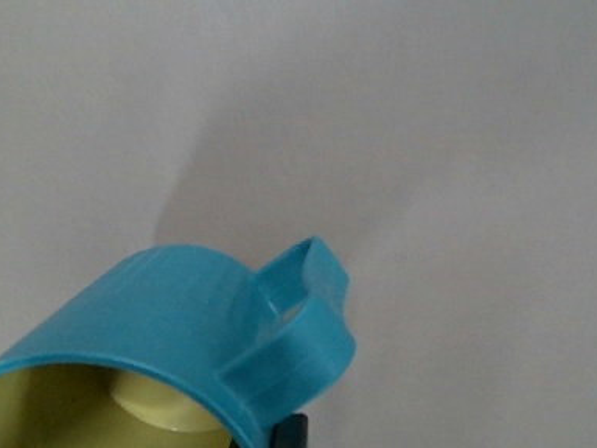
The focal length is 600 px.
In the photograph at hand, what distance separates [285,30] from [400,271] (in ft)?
0.377

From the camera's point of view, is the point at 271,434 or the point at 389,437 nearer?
the point at 271,434

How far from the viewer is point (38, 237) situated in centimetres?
26.5

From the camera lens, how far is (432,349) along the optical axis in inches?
10.74

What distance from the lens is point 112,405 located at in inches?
8.24

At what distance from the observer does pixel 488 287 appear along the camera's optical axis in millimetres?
269

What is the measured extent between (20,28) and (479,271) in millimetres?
222

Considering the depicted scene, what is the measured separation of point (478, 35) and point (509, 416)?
172 millimetres

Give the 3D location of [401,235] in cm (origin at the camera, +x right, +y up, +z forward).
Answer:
(4.6, -0.5, 26.6)

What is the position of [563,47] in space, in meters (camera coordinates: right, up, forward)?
(0.110, 0.074, 0.247)

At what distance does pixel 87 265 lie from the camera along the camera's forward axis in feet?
0.874

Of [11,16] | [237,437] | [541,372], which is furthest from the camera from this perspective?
[541,372]

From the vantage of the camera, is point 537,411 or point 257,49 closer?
point 257,49

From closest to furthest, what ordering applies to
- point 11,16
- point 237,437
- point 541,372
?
point 237,437 → point 11,16 → point 541,372

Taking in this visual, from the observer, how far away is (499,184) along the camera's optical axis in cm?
26.0

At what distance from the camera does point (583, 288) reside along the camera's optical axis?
0.882 ft

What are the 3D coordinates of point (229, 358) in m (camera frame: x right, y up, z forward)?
(-0.017, -0.033, 0.149)

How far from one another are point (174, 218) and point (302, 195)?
5.6 cm

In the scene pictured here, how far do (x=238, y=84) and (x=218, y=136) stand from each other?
0.077 feet

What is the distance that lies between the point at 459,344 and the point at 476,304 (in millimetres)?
20

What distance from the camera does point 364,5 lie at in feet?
0.807

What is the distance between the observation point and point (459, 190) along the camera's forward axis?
0.261 metres

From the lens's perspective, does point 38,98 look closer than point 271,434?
No
